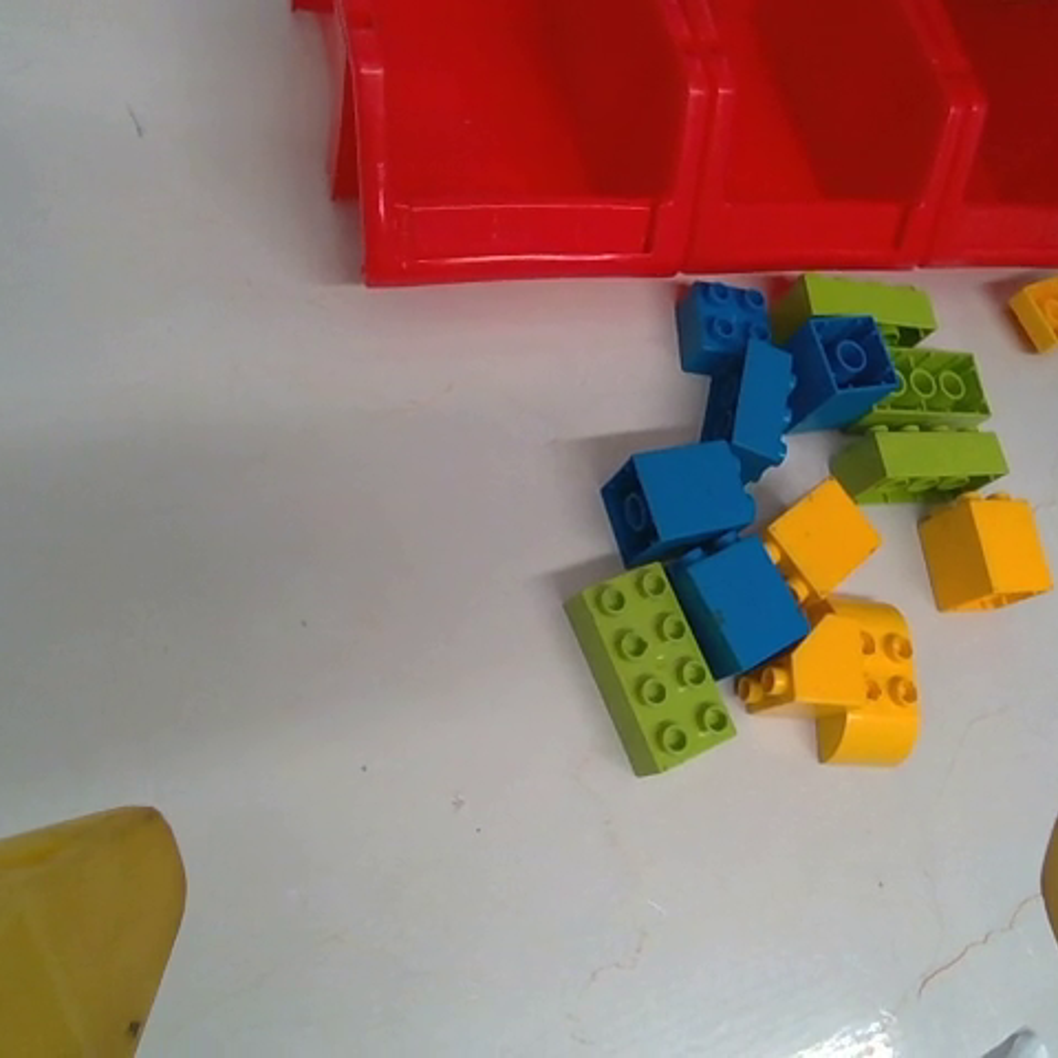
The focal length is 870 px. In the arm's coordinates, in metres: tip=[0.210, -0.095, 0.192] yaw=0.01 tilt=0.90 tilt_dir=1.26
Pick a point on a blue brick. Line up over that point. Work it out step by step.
Blue brick: at (679, 497)
Going straight down, the gripper lands at: (382, 870)
Error right in the picture ~ 0.084 m
Error up in the picture ~ 0.117 m
Picture right, in the arm's axes = (cos(yaw), sin(yaw)) = (cos(0.01), sin(0.01)) = (1.000, 0.010)
Picture up, in the arm's axes = (-sin(yaw), cos(yaw)) = (-0.010, 1.000)
Move = error right * picture right + error up * picture up = 0.084 * (1.000, 0.010) + 0.117 * (-0.010, 1.000) = (0.083, 0.118) m
New position = tip + move = (0.210, -0.095) + (0.083, 0.118) = (0.293, 0.023) m
Distance to move = sqrt(0.083**2 + 0.118**2) = 0.144 m
Lined up before the move (within 0.02 m)? 0.144 >= 0.02, so no
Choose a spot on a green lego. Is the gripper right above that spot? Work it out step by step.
Green lego: at (900, 309)
Going straight down, the gripper lands at: (382, 870)
Error right in the picture ~ 0.188 m
Error up in the picture ~ 0.216 m
Picture right, in the arm's axes = (cos(yaw), sin(yaw)) = (cos(0.01), sin(0.01)) = (1.000, 0.010)
Picture up, in the arm's axes = (-sin(yaw), cos(yaw)) = (-0.010, 1.000)
Move = error right * picture right + error up * picture up = 0.188 * (1.000, 0.010) + 0.216 * (-0.010, 1.000) = (0.186, 0.218) m
New position = tip + move = (0.210, -0.095) + (0.186, 0.218) = (0.396, 0.123) m
Distance to move = sqrt(0.186**2 + 0.218**2) = 0.287 m
Lined up (within 0.02 m)? 0.287 >= 0.02, so no
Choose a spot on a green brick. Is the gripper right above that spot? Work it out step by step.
Green brick: at (646, 662)
Going straight down, the gripper lands at: (382, 870)
Error right in the picture ~ 0.076 m
Error up in the picture ~ 0.062 m
Picture right, in the arm's axes = (cos(yaw), sin(yaw)) = (cos(0.01), sin(0.01)) = (1.000, 0.010)
Picture up, in the arm's axes = (-sin(yaw), cos(yaw)) = (-0.010, 1.000)
Move = error right * picture right + error up * picture up = 0.076 * (1.000, 0.010) + 0.062 * (-0.010, 1.000) = (0.075, 0.063) m
New position = tip + move = (0.210, -0.095) + (0.075, 0.063) = (0.285, -0.032) m
Distance to move = sqrt(0.075**2 + 0.063**2) = 0.098 m
Lined up (within 0.02 m)? 0.098 >= 0.02, so no
